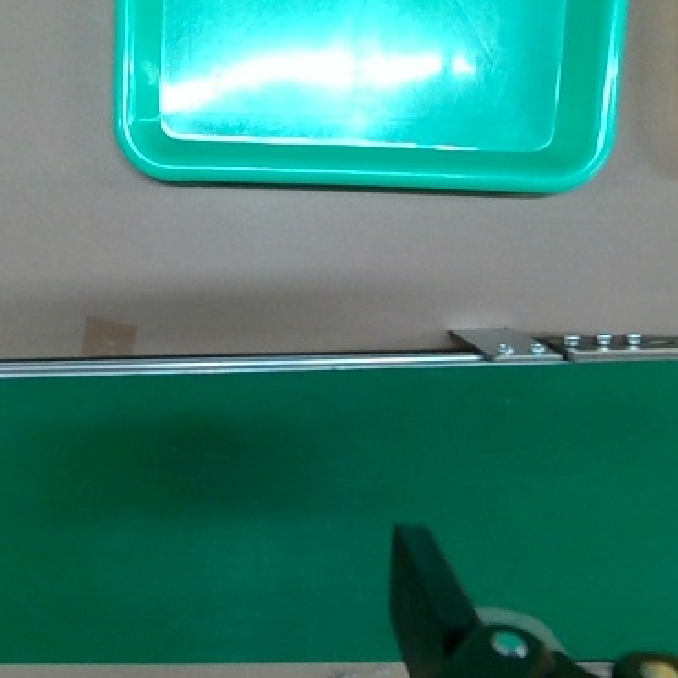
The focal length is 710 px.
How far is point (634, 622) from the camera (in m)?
0.340
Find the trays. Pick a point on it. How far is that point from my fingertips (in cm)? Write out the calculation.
Where the fingertips would meet: pixel (190, 541), depth ≈ 16.4 cm
Trays: pixel (361, 8), depth ≈ 37.1 cm
Forward = object depth - fingertip depth = 37.1 - 16.4 = 20.7 cm
Right of the fingertips ≈ 7.6 cm
Down from the fingertips ≈ -20.4 cm
Straight-line distance = sqrt(forward^2 + right^2 + down^2) = sqrt(20.7^2 + 7.6^2 + (-20.4)^2) = 30.0 cm
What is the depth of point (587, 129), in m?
0.360
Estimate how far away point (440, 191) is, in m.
0.383
